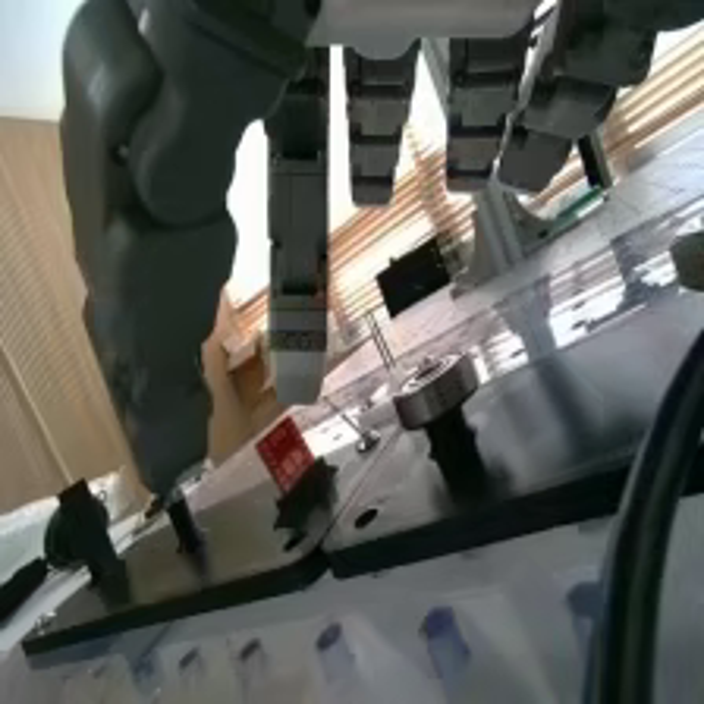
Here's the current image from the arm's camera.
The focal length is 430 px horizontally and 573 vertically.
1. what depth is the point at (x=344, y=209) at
Depth: 290.6 cm.
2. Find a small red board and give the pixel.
(x=287, y=457)
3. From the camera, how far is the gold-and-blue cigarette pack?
I don't see any gold-and-blue cigarette pack in this image.
